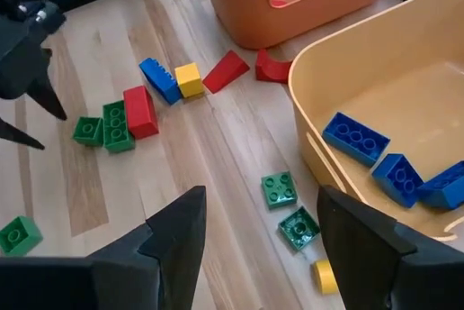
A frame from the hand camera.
Q1. Which object is closer to the gripper's fingertips, the yellow bin at <413, 70> or the red block at <139, 107>?
A1. red block

Q2. Does the straight-line distance between the gripper's fingertips and the blue block at <357, 140> exceed 100 millimetres? True or false?
A2. true

Q3. which way should the gripper go, right or left, to give the small green block at <19, 236> more room?
A3. right

Q4. For the blue block at <357, 140> to reach the small green block at <19, 236>, which vertical direction in the image does it need to move?
A4. down

